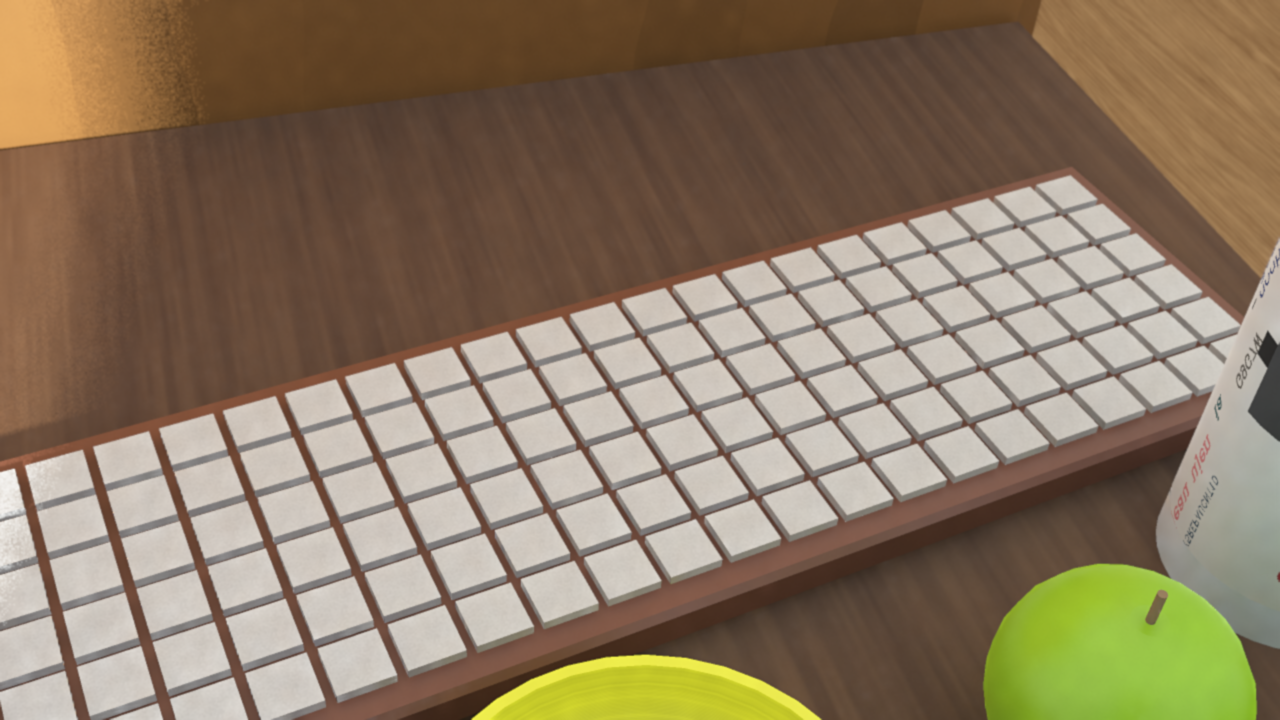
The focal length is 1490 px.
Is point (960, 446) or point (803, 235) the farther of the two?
point (803, 235)

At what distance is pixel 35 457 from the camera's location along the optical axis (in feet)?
1.428

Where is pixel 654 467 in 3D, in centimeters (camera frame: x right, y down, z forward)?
(0.4, 3.2, 44.1)

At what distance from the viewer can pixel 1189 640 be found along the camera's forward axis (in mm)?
352

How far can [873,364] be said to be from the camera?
1.571 feet

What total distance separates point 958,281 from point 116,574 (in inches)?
11.37

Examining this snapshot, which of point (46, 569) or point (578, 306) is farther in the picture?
point (578, 306)

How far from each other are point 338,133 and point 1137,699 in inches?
14.79

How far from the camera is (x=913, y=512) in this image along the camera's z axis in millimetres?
437

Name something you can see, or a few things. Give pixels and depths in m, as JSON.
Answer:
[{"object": "keyboard", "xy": [600, 469], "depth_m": 0.442}]

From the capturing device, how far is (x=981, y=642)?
42.1 centimetres

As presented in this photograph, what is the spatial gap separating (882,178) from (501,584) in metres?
0.255

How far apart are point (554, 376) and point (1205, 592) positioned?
0.203 m

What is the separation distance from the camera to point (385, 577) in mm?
406

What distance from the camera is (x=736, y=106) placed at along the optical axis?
615mm

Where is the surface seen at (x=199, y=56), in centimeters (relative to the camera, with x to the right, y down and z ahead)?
(-16.8, -11.6, 57.0)

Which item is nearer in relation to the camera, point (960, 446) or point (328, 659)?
point (328, 659)

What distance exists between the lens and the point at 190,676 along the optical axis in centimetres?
38.0
